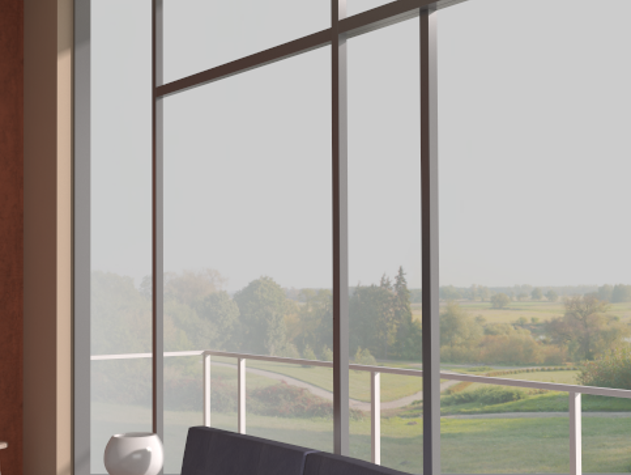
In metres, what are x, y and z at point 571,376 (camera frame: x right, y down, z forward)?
(5.06, 2.74, 22.53)

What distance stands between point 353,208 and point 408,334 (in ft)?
9.00

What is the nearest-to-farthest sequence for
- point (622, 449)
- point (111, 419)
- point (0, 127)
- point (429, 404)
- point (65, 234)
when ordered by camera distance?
point (429, 404) < point (65, 234) < point (0, 127) < point (622, 449) < point (111, 419)

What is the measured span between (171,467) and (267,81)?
799 cm

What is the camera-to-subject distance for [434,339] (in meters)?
3.78

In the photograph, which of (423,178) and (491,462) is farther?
(491,462)

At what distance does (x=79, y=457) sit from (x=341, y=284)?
112 inches

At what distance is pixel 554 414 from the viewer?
2255 cm

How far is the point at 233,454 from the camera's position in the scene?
12.9 feet

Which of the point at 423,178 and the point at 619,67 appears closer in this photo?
the point at 423,178

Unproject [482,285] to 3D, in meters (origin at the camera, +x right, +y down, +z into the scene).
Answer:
(3.32, 0.96, 22.85)

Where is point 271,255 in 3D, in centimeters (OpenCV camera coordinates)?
(-88, 37, 2351)

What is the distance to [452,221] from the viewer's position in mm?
22992

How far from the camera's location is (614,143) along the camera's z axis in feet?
74.0

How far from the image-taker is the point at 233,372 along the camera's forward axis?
23.5m

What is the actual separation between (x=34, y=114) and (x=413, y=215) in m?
16.7

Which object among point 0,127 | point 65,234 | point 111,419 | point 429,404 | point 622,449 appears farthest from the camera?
point 111,419

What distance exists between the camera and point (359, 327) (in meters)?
23.2

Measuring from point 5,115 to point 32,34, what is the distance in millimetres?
492

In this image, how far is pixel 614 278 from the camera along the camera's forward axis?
73.7 feet

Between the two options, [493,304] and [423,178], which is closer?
[423,178]

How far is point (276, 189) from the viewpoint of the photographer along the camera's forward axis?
23561 mm

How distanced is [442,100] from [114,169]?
679 cm
